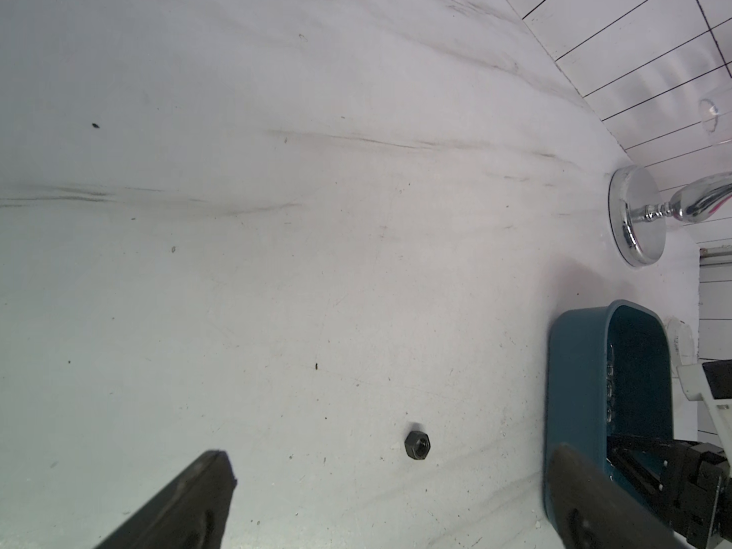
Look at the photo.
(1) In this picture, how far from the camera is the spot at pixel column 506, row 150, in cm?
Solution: 37.1
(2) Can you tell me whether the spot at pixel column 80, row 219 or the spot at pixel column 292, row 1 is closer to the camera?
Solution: spot at pixel column 80, row 219
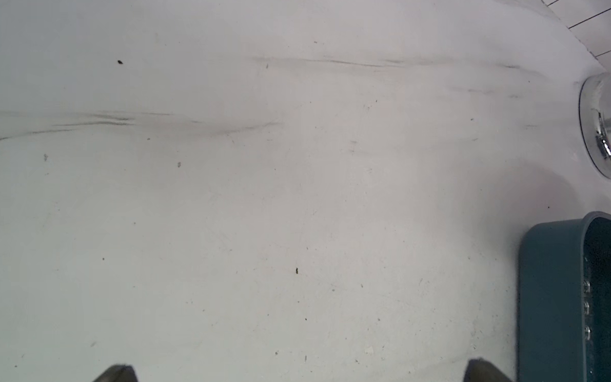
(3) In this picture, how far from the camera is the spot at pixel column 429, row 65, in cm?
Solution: 36.0
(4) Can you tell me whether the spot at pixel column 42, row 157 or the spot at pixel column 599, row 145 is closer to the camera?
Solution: spot at pixel column 42, row 157
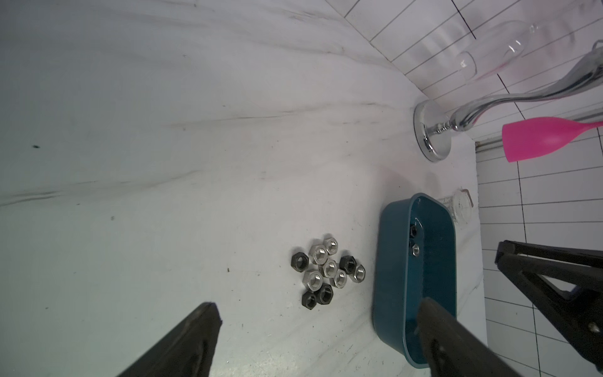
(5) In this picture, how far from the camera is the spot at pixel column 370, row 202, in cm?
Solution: 38.7
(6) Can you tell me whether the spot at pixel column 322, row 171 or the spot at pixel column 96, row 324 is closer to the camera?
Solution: spot at pixel column 96, row 324
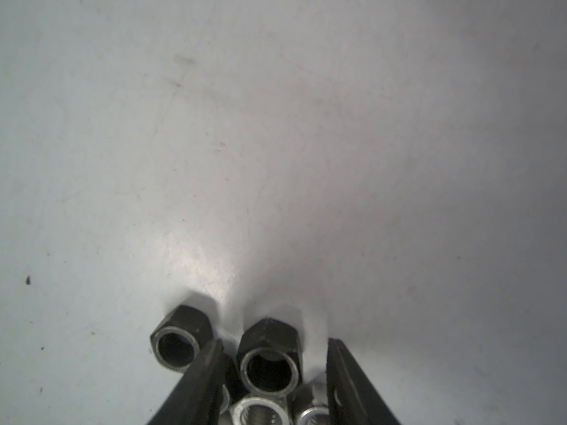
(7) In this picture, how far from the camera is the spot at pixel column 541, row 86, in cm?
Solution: 7.5
